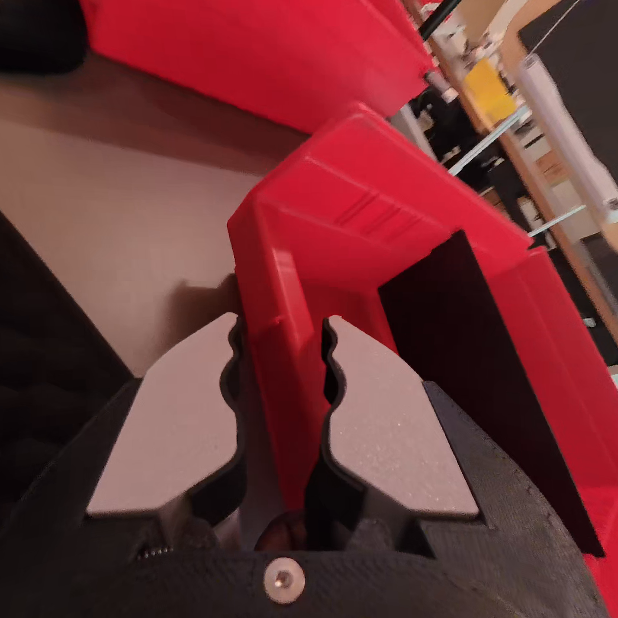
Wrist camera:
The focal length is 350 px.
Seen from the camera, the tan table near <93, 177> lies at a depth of 16.7 centimeters.
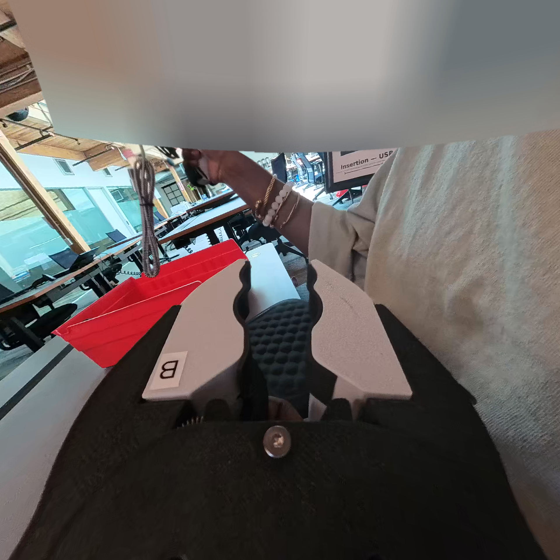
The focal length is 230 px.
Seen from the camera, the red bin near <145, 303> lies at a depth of 35.3 centimeters.
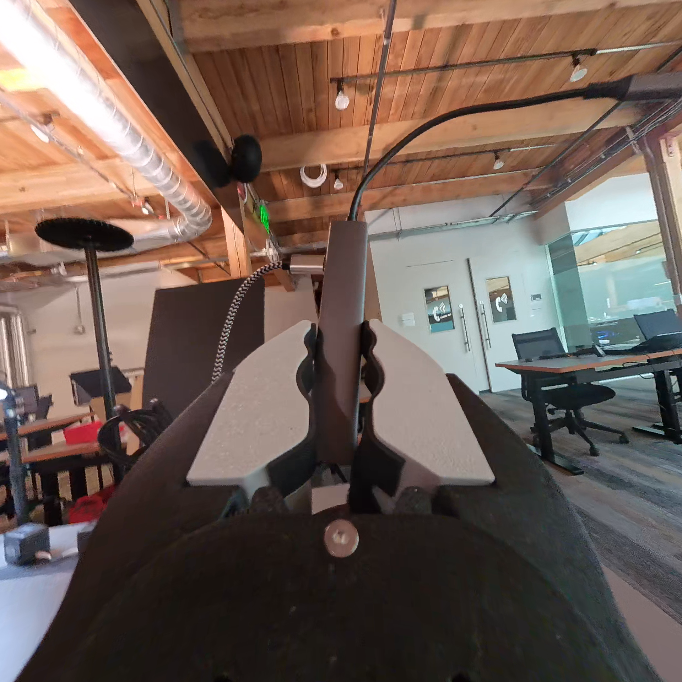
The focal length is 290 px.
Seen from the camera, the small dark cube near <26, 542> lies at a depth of 60.2 centimeters.
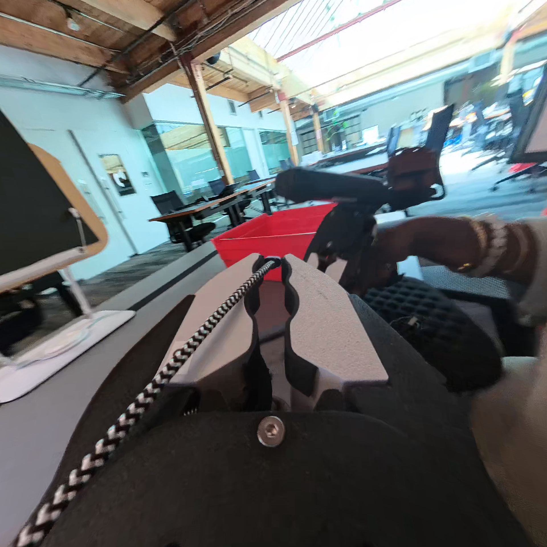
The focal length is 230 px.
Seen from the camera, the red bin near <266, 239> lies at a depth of 41.8 centimeters.
